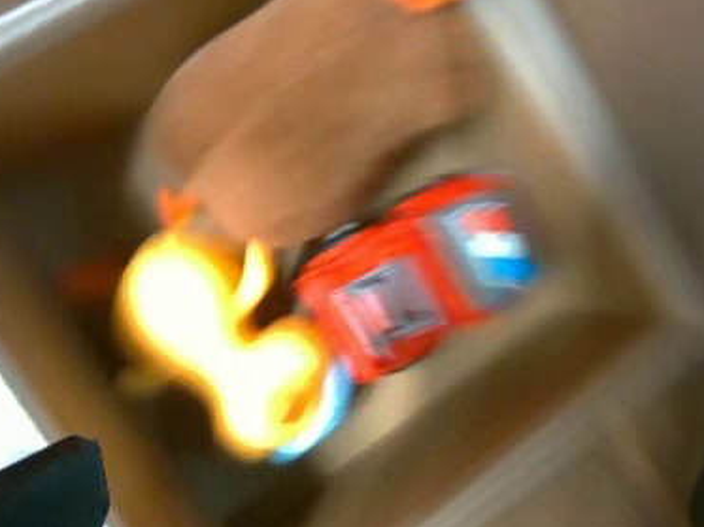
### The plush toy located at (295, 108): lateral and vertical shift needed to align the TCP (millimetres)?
30 left, 38 up

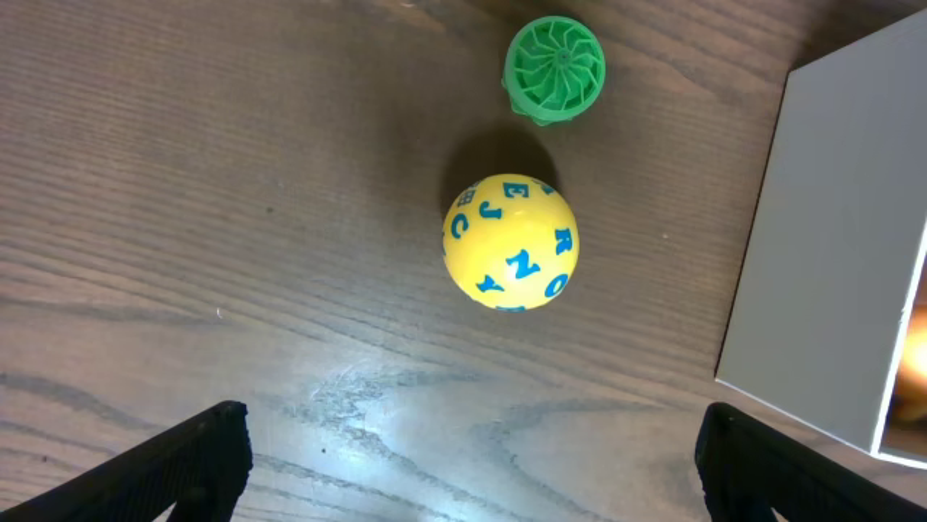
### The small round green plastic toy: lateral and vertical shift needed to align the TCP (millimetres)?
44 right, 59 up

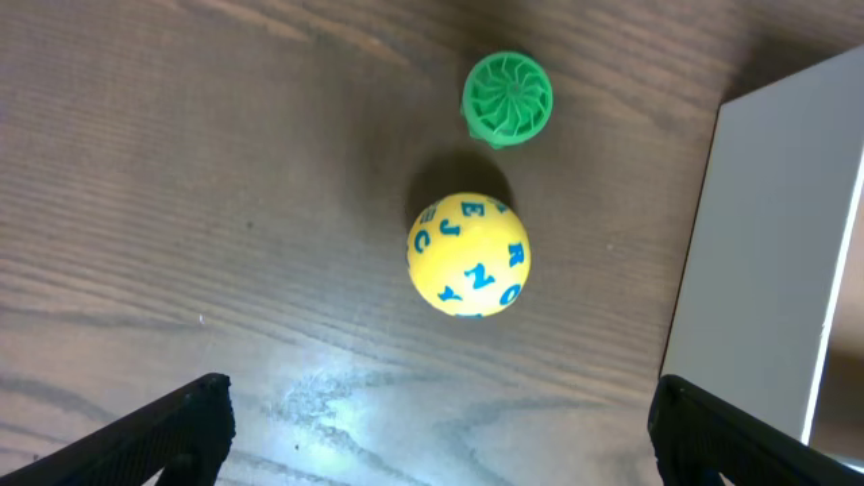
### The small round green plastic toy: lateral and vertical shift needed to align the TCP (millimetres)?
41 right, 43 up

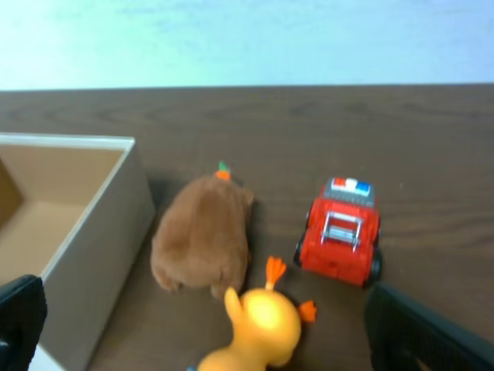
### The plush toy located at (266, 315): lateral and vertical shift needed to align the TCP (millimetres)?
47 right, 114 down

